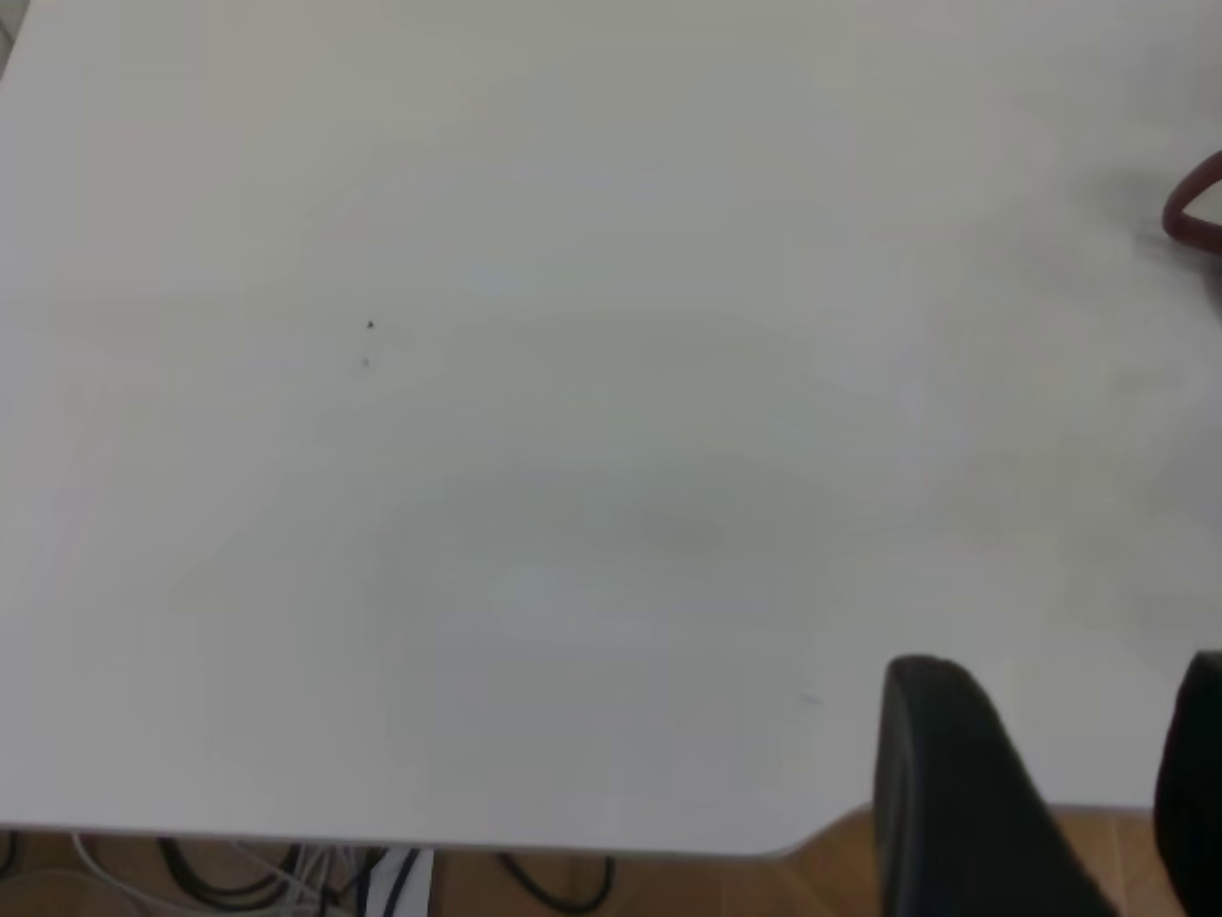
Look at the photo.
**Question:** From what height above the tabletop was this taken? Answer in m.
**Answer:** The camera is at 0.468 meters.

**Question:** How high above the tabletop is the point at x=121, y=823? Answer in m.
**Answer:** Its height is 0.000 meters.

